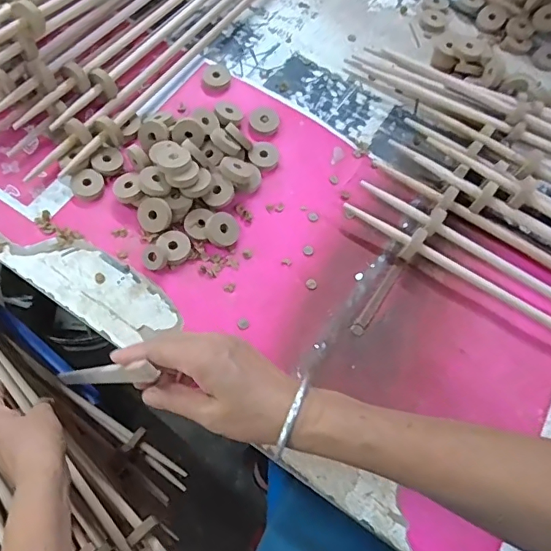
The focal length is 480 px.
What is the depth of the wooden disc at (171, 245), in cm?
49.4
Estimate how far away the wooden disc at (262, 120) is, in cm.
56.2
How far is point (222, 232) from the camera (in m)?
0.495
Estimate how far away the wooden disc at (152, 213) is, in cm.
49.5
